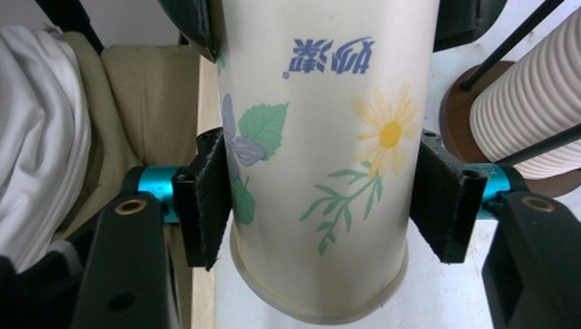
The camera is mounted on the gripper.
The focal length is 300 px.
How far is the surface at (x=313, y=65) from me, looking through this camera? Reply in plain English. It's roughly 0.066 m from the lens.
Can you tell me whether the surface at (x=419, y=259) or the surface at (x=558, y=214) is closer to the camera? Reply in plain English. The surface at (x=558, y=214).
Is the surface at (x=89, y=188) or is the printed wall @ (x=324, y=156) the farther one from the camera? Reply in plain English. The surface at (x=89, y=188) is deeper.
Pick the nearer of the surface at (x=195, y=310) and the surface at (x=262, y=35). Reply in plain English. The surface at (x=262, y=35) is closer to the camera.
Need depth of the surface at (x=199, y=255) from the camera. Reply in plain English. Its depth is about 0.085 m.
